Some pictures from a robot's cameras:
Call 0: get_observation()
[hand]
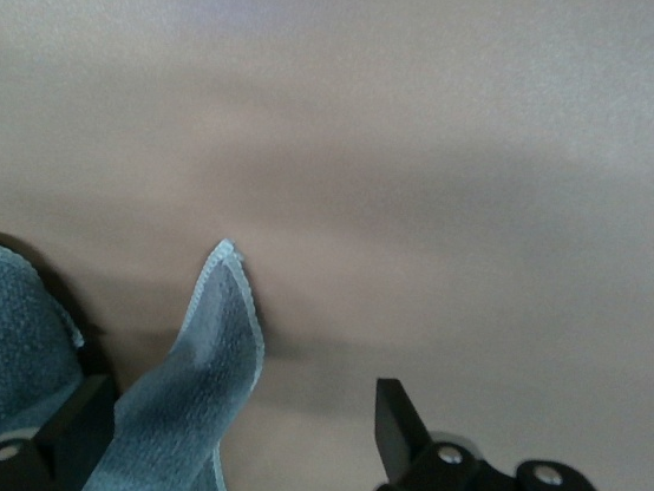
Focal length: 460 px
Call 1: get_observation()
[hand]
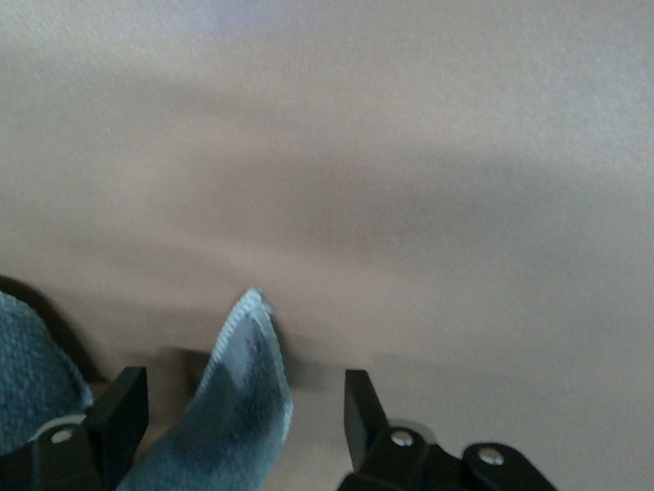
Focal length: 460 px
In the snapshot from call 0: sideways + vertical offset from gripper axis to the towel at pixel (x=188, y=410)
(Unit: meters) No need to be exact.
That's 0.02m to the left and 0.01m down.
